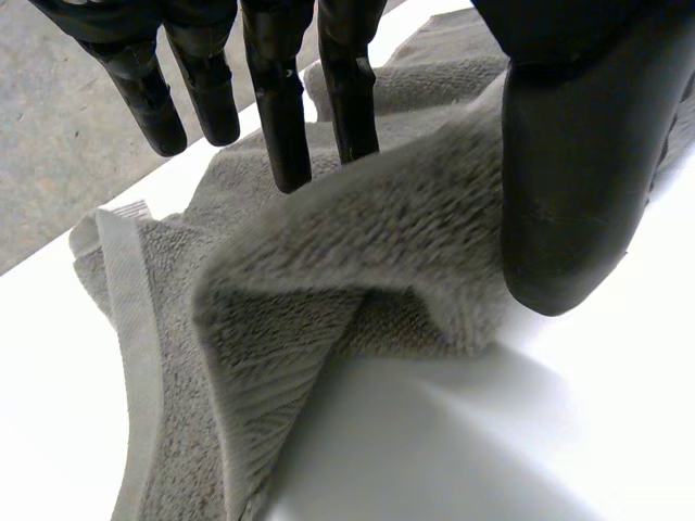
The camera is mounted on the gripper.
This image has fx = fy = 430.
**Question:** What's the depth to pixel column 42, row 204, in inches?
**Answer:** Approx. 24.1 inches.

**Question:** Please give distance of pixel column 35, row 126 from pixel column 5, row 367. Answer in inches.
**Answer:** Approx. 14.9 inches.

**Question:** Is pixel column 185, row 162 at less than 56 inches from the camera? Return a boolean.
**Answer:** True

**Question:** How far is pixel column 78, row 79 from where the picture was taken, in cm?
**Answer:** Approx. 59.3 centimeters.

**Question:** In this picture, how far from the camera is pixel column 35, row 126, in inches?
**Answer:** Approx. 22.9 inches.

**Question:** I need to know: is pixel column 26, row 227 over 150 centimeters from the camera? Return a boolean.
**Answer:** False

